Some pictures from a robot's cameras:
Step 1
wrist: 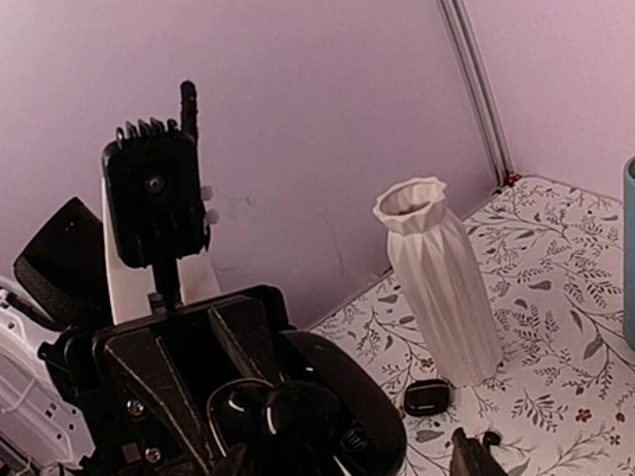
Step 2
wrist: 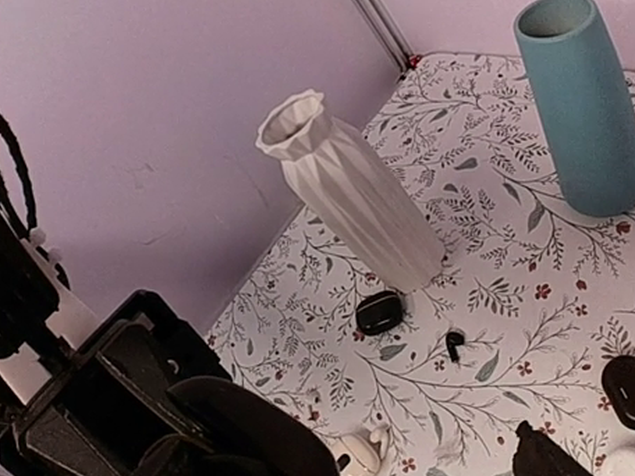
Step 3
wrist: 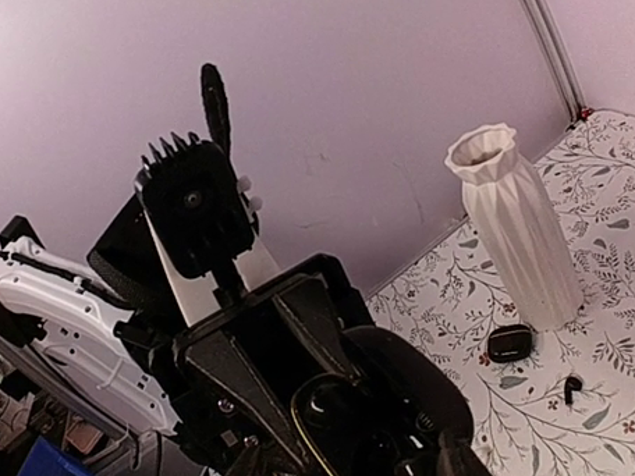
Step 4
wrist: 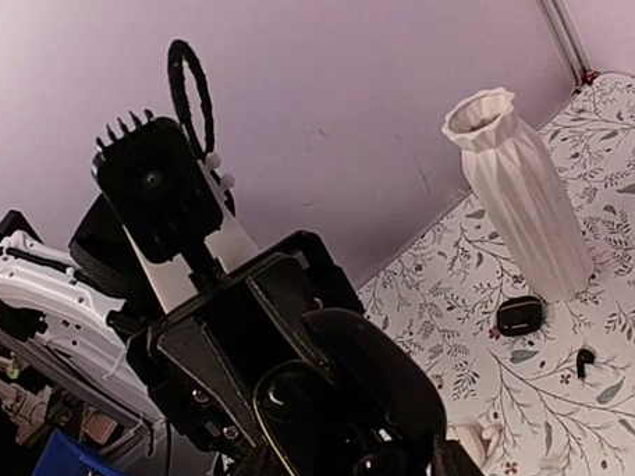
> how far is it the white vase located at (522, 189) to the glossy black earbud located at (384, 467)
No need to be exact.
34 cm
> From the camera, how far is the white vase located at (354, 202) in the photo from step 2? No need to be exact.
41 cm
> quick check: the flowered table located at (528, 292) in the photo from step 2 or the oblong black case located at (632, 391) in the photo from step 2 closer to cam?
The oblong black case
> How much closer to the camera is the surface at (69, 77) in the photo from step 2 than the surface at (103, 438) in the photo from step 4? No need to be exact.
32 cm
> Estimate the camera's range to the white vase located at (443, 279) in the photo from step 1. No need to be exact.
43 cm
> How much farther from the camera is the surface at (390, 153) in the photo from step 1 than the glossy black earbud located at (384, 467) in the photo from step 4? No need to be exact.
67 cm
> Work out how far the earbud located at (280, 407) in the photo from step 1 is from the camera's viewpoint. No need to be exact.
10 cm
